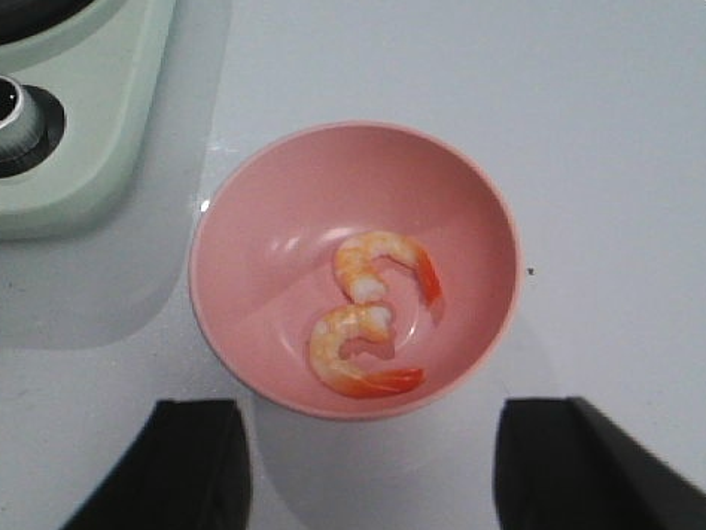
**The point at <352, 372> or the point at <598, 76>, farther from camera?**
point at <598, 76>

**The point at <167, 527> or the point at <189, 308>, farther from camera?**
point at <189, 308>

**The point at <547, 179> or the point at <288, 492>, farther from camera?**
point at <547, 179>

